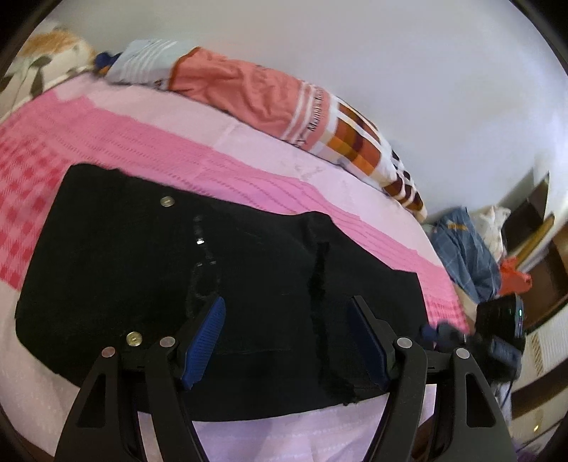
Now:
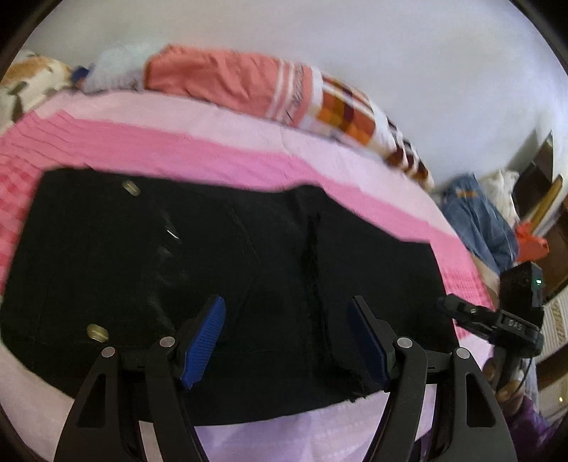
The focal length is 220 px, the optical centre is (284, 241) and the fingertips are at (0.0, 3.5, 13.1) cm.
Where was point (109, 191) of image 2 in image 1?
[135, 195]
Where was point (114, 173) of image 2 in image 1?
[141, 179]
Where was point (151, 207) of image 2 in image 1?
[175, 218]
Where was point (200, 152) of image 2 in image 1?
[222, 168]
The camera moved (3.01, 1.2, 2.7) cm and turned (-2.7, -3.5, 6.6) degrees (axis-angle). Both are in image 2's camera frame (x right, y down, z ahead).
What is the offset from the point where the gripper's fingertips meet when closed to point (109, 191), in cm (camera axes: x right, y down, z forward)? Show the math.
In image 1: (135, 195)
Lens distortion: too large to triangulate
Depth by eye ≈ 12.9 cm
Right of the camera ≈ -13.8 cm
Down from the camera ≈ -4.0 cm
From the fingertips = (right, down, depth) - fingertips = (-13.8, -4.0, 12.9) - (0.0, 3.5, 13.1) = (-13.8, -7.5, -0.2) cm
Between the fingers? no
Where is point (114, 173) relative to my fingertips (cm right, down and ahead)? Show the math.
In image 1: (141, 179)
Lens distortion: too large to triangulate
Depth by eye ≈ 13.8 cm
Right of the camera ≈ -14.5 cm
Down from the camera ≈ -5.7 cm
From the fingertips = (right, down, depth) - fingertips = (-14.5, -5.7, 13.8) - (0.0, 3.5, 13.1) = (-14.5, -9.2, 0.7) cm
Between the fingers? no
